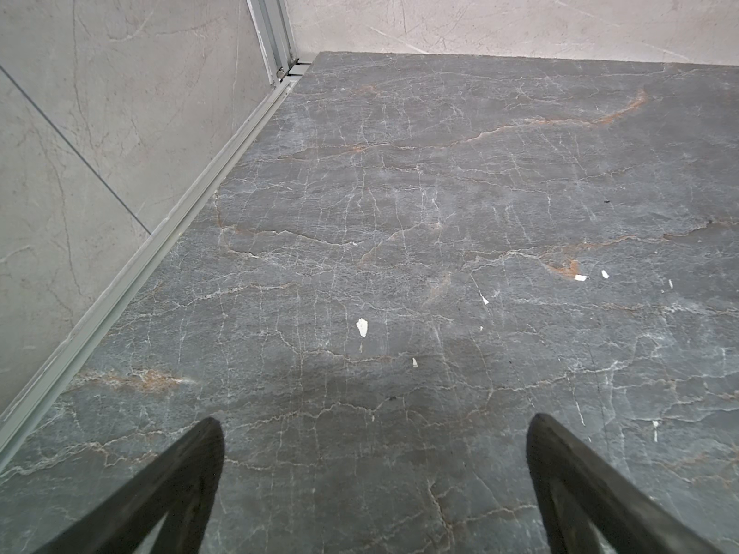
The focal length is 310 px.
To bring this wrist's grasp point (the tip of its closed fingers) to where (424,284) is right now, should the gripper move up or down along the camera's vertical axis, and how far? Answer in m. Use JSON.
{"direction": "up", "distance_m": 0.044}

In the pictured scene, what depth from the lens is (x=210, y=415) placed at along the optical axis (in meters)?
0.157

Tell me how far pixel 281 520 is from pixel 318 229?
6.01 inches

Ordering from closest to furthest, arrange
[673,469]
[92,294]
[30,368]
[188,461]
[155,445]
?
[188,461] → [673,469] → [155,445] → [30,368] → [92,294]

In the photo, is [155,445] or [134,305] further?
[134,305]

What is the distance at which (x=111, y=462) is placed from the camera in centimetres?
14.9

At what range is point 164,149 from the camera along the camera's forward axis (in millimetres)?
285

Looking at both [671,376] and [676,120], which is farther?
[676,120]

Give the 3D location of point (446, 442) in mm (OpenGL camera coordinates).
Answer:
(35, -69, -140)

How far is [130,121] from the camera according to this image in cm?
25.4

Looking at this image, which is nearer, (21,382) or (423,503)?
(423,503)

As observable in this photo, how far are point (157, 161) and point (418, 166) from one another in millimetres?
234

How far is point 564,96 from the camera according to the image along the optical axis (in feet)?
0.928

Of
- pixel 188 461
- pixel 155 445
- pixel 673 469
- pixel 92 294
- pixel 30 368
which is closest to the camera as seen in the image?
pixel 188 461

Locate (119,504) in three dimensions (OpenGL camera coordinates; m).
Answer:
(-0.051, -0.044, -0.066)

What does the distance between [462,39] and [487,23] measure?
28 millimetres

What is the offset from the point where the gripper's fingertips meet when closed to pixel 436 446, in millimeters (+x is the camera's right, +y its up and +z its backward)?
(29, -22, -44)

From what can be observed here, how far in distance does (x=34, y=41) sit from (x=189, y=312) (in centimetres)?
18.5

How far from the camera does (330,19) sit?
0.374m

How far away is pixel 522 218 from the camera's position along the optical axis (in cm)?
20.7

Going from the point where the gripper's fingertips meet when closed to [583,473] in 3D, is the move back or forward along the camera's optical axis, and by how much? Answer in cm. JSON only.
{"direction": "back", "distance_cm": 2.5}

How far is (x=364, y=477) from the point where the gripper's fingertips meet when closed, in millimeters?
52

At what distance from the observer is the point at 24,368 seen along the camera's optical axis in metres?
0.211

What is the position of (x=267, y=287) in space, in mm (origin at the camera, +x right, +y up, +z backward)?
(-63, -6, -195)

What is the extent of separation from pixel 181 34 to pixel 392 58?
0.218m

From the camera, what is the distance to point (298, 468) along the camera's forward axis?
0.461ft

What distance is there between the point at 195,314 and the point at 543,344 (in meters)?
0.199
